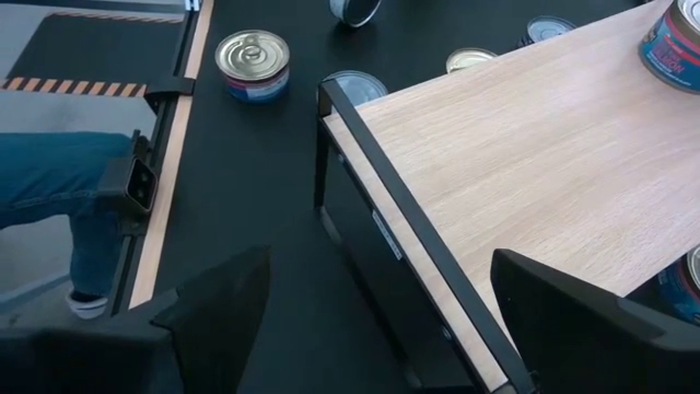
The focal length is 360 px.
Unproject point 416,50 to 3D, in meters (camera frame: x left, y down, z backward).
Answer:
(-0.094, -0.215, -0.511)

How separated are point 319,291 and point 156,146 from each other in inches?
9.98

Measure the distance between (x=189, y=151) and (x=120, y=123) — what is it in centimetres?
129.5

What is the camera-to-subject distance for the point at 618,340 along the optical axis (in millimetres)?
63

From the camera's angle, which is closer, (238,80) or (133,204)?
(133,204)

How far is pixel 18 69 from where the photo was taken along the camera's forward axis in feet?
4.941

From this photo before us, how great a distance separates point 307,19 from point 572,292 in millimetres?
545

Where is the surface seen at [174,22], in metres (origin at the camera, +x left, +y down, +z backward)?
(0.870, -0.870, -1.726)

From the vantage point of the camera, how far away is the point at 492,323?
0.163 metres

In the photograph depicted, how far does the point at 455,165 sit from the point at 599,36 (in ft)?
0.723

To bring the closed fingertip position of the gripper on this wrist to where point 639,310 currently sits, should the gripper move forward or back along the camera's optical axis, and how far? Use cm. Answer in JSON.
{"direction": "back", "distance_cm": 4.1}

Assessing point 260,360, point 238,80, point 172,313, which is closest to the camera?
point 172,313

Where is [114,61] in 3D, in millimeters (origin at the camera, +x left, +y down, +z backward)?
(1068, -620, -1579)

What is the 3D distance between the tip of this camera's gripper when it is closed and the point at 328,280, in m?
0.251

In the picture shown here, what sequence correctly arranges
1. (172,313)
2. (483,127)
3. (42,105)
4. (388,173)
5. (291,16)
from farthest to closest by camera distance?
(42,105)
(291,16)
(483,127)
(388,173)
(172,313)

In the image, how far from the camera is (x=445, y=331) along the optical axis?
19.7 cm

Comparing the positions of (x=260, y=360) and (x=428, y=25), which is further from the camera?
(x=428, y=25)

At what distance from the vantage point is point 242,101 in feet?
1.442

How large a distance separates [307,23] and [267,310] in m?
0.409

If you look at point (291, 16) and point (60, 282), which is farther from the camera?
point (60, 282)

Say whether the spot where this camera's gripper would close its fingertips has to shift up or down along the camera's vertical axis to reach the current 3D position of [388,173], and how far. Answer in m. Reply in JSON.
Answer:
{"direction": "up", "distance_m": 0.033}

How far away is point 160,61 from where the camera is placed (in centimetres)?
160.2

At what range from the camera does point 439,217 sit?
0.735 feet

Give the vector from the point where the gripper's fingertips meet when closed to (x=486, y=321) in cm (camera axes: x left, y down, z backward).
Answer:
(-5.2, 3.8, -5.5)

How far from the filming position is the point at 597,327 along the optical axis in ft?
0.220

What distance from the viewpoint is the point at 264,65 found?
420 millimetres

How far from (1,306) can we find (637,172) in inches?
60.67
